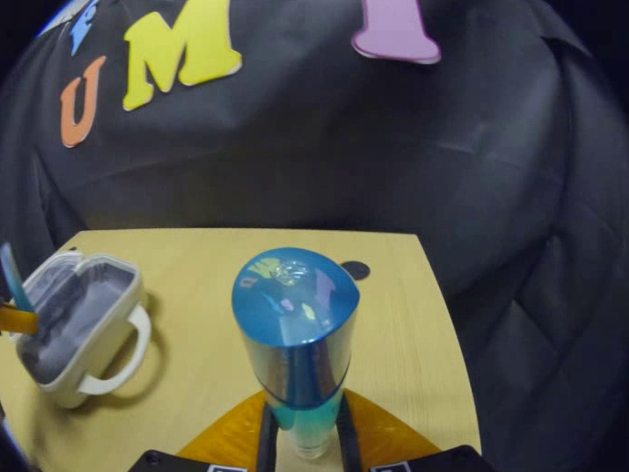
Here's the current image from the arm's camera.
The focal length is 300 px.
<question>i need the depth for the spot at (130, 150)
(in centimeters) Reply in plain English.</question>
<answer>Depth: 57.5cm.</answer>
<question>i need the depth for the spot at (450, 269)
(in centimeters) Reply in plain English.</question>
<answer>Depth: 65.9cm.</answer>
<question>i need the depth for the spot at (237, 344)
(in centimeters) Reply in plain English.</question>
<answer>Depth: 32.8cm.</answer>
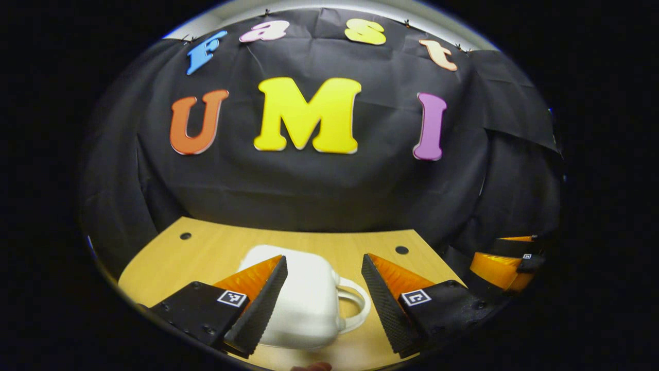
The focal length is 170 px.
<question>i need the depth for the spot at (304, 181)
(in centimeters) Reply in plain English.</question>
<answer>Depth: 56.1cm.</answer>
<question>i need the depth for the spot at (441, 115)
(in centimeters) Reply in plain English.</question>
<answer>Depth: 49.0cm.</answer>
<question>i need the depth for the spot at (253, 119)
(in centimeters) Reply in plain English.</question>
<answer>Depth: 48.0cm.</answer>
